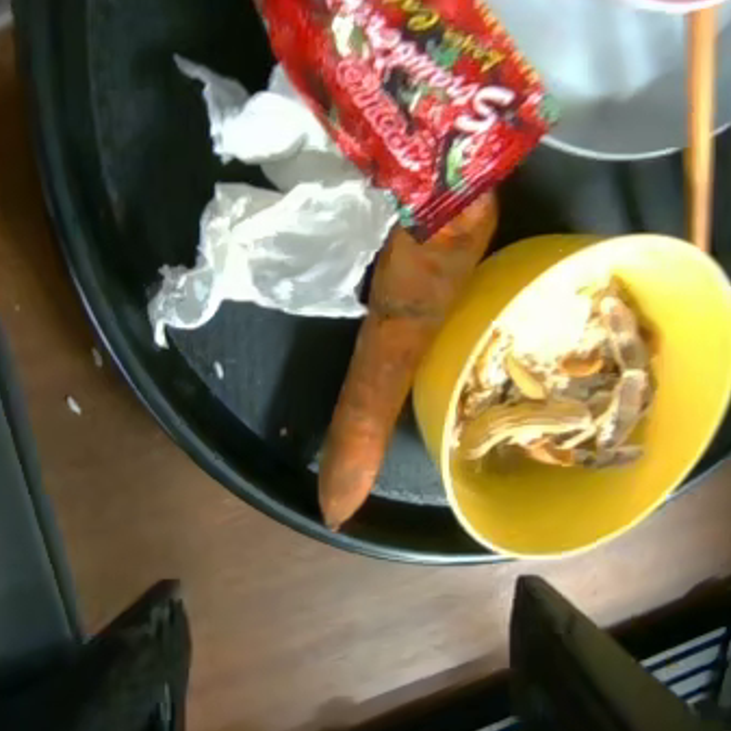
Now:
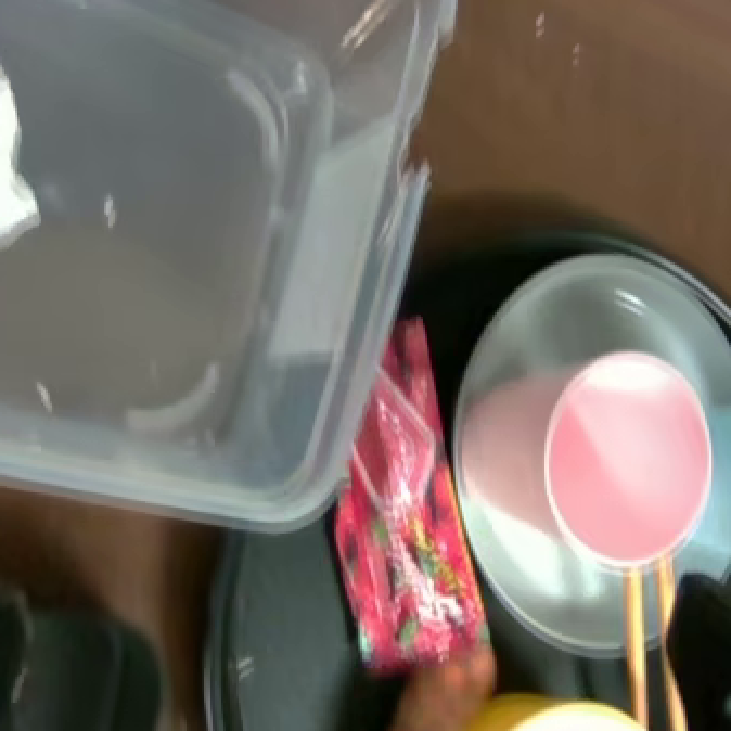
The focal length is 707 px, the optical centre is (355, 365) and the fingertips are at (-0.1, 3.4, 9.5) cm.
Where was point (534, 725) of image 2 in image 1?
[563, 267]
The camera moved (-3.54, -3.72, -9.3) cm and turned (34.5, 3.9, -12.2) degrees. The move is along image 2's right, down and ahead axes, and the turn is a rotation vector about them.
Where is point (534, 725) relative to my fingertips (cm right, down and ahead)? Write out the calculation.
In image 1: (563, 267)
Lens distortion: small
Corrected for the turn = (563, 267) rotated by (-34.5, -3.9, 12.2) degrees = (501, 763)
Shift in y = 763 - 725 = 38 px
Pixels from centre = 763 - 365 = 398 px
Depth = (focal length × move down - pixels from centre × move ahead) / shift = (707 × (-3.72) - 398 × (-9.3)) / 38 = (-2630.04 - (-3701.4)) / 38 = 1071.36 / 38 = 28.2 cm
Right of the camera ≈ 7.2 cm
Down from the camera ≈ 14.5 cm
Offset = (right, down, depth) - fingertips = (7.2, 14.5, 28.2) - (-0.1, 3.4, 9.5) = (7.3, 11.1, 18.7) cm
If I closed now, would that point be between the fingertips? no
